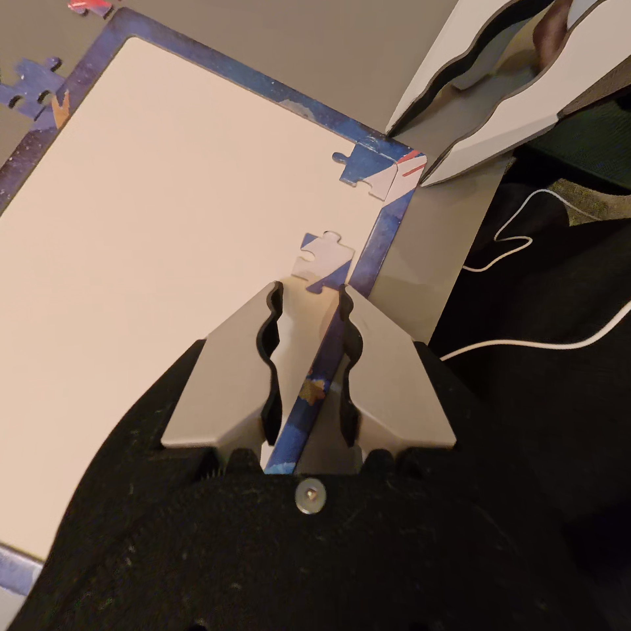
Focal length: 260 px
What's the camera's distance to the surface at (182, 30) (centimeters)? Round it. 17 centimeters.
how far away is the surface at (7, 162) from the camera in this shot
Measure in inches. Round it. 6 inches.
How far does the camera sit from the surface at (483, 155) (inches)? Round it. 6 inches.
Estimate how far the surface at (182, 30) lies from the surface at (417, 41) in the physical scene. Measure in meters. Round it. 0.16 meters.
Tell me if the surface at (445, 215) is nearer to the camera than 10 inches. Yes.
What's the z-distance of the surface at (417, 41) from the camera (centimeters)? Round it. 18 centimeters.
